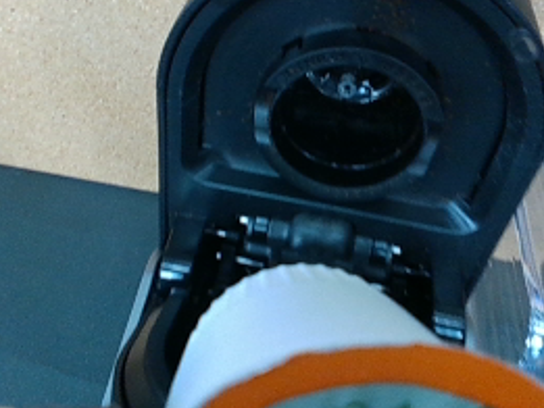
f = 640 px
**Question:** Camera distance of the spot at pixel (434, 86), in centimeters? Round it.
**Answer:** about 18 cm

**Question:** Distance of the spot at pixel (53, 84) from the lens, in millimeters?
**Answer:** about 555 mm

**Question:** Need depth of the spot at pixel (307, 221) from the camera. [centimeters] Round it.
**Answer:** about 22 cm

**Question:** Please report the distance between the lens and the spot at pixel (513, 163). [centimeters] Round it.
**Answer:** about 19 cm

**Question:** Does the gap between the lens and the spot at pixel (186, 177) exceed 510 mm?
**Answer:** no

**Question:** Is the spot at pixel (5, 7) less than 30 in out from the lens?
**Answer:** yes

